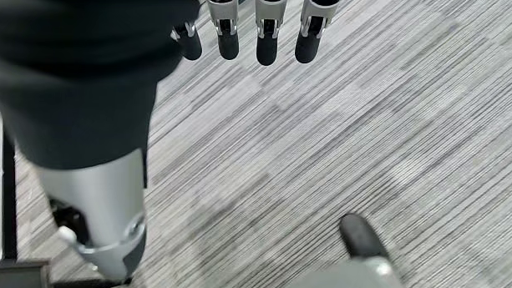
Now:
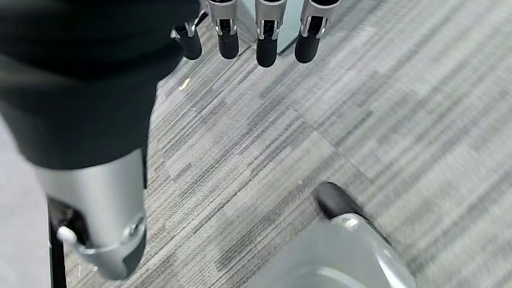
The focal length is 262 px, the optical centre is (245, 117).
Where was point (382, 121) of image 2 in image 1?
[307, 73]
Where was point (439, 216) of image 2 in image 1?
[334, 145]
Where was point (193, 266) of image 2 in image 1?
hidden
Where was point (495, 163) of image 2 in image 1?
[380, 107]
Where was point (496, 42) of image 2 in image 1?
[402, 15]
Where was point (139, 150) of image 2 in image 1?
on the gripper
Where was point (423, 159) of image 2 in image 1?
[330, 103]
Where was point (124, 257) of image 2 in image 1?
on the gripper
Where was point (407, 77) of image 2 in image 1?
[331, 39]
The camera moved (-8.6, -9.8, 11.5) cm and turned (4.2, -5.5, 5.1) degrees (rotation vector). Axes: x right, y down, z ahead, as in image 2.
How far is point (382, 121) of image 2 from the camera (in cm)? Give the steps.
Match in image 1: (307, 73)
Lens distortion: small
Corrected for the turn = (307, 73) rotated by (-4.2, 5.5, -5.1) degrees = (330, 85)
Parallax in x = 330 - 382 = -52 px
Pixels from centre = 330 - 245 = 85 px
Depth = (focal length × move right - pixels from centre × move ahead) / parallax = (262 × (-8.6) - 85 × 11.5) / (-52) = (-2253.2 - 977.5) / (-52) = -3230.7 / (-52) = 62.1 cm
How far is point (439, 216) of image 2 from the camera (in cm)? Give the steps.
Match in image 1: (334, 145)
Lens distortion: small
Corrected for the turn = (334, 145) rotated by (-4.2, 5.5, -5.1) degrees = (367, 156)
Parallax in x = 367 - 439 = -72 px
Pixels from centre = 367 - 245 = 122 px
Depth = (focal length × move right - pixels from centre × move ahead) / parallax = (262 × (-8.6) - 122 × 11.5) / (-72) = (-2253.2 - 1403) / (-72) = -3656.2 / (-72) = 50.8 cm
